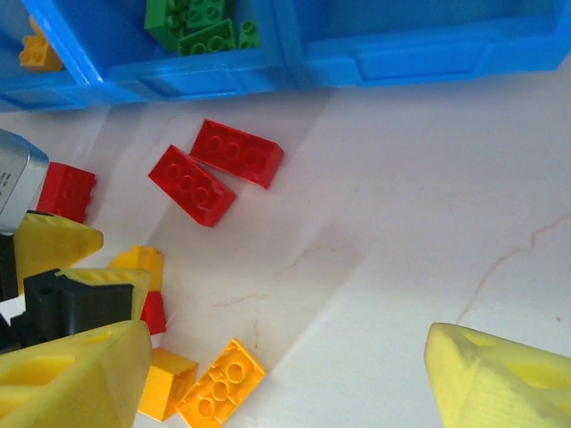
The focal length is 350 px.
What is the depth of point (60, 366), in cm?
7.2
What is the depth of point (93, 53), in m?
0.249
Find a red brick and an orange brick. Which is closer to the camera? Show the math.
Red brick: pixel (67, 192), depth ≈ 29.3 cm
Orange brick: pixel (220, 382), depth ≈ 23.3 cm
Compare the depths: 23.3 < 29.3
Closer to the camera: orange brick
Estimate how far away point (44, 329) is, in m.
0.166
